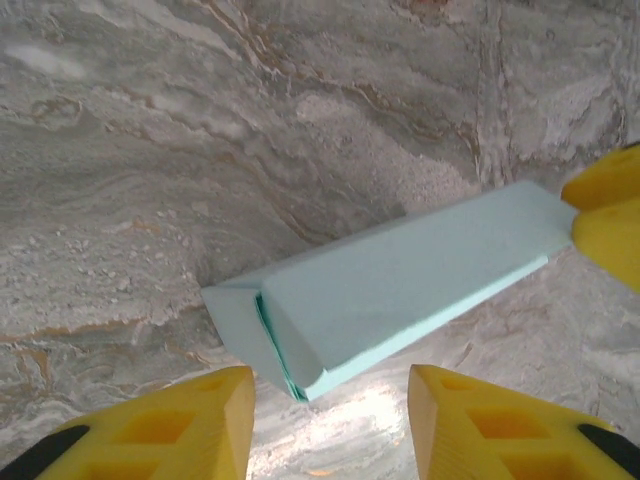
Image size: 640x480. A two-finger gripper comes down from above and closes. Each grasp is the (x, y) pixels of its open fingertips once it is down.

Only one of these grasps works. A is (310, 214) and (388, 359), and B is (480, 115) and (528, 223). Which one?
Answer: A

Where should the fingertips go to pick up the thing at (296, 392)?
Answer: [[377, 190], [432, 337]]

